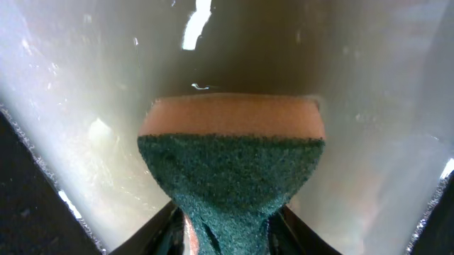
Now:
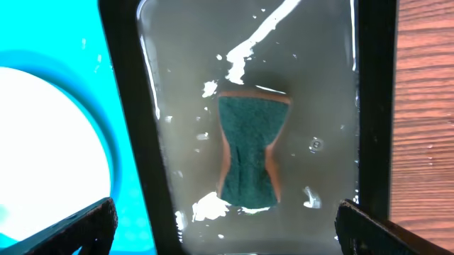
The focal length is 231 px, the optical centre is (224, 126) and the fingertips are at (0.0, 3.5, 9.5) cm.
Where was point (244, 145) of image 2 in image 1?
[222, 231]
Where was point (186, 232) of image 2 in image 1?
out of view
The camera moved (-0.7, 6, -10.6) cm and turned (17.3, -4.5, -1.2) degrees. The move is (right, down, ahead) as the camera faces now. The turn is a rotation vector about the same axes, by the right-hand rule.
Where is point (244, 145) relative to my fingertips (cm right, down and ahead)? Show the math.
Same point in image 1: (222, 231)
Lens distortion: small
Corrected for the turn = (222, 231) rotated by (-17.3, 4.5, 1.2) degrees = (238, 333)
Parallax in y = 333 - 145 = 188 px
Pixels from centre = 333 - 126 = 207 px
Depth = (focal length × move down - pixels from centre × move ahead) / parallax = (231 × 6 - 207 × (-10.6)) / 188 = (1386 - (-2194.2)) / 188 = 3580.2 / 188 = 19.0 cm
Right of the camera = (x - centre x) × depth / focal length = (244 - 224) × 19.0 / 231 = 1.6 cm
Down from the camera = (y - centre y) × depth / focal length = (145 - 126) × 19.0 / 231 = 1.6 cm
From the fingertips = (right, down, depth) - fingertips = (1.6, 1.6, 19.0) - (0.0, 3.5, 9.5) = (1.6, -1.9, 9.5) cm
Is that point where the fingertips would close? no
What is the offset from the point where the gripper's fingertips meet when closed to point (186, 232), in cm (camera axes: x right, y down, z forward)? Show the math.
Same point in image 1: out of view, so can't triangulate
Depth ≈ 23.8 cm
Right of the camera = (x - centre x) × depth / focal length = (186 - 224) × 23.8 / 231 = -3.9 cm
Down from the camera = (y - centre y) × depth / focal length = (232 - 126) × 23.8 / 231 = 10.9 cm
From the fingertips = (right, down, depth) - fingertips = (-3.9, 10.9, 23.8) - (0.0, 3.5, 9.5) = (-3.9, 7.4, 14.3) cm
Is that point where the fingertips would close? no
